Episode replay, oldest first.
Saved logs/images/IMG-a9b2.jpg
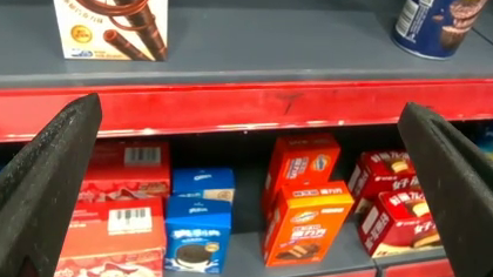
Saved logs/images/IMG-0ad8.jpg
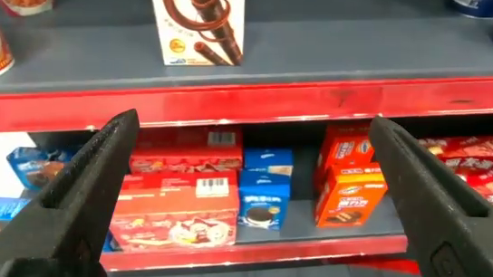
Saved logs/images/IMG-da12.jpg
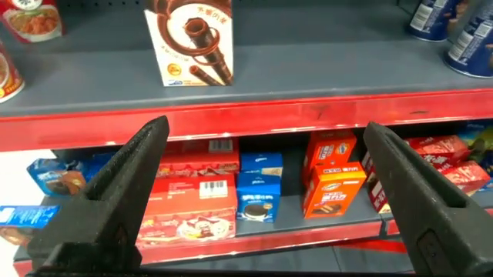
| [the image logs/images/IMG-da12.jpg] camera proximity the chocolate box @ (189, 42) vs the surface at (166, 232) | the chocolate box @ (189, 42) |
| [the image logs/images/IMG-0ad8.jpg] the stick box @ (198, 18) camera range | 28 cm |
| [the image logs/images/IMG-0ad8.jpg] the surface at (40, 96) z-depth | 27 cm |
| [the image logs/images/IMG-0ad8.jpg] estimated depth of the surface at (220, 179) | 54 cm |
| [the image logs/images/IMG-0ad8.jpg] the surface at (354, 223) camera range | 65 cm |
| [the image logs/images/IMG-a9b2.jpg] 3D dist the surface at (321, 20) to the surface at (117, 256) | 38 cm |
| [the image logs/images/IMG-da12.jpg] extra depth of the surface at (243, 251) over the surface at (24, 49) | 28 cm |
